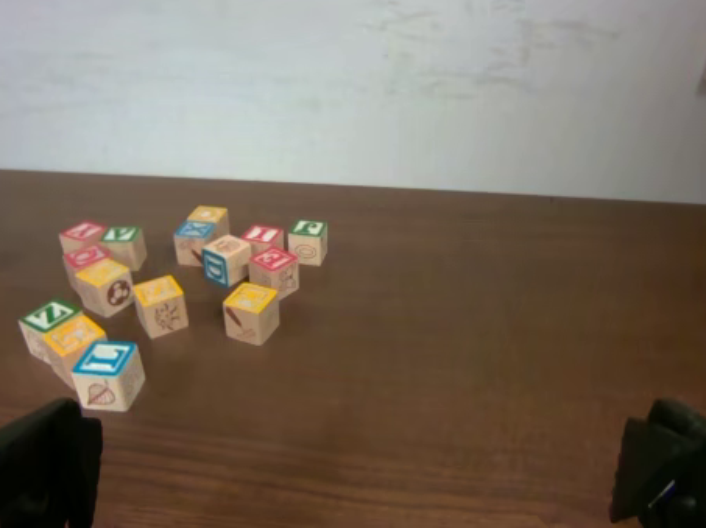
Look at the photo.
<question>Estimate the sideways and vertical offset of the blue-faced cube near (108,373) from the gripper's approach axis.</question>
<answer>It's 0.135 m left and 0.122 m down in the gripper's frame.</answer>
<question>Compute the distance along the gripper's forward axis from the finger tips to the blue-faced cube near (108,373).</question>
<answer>0.168 m more.</answer>
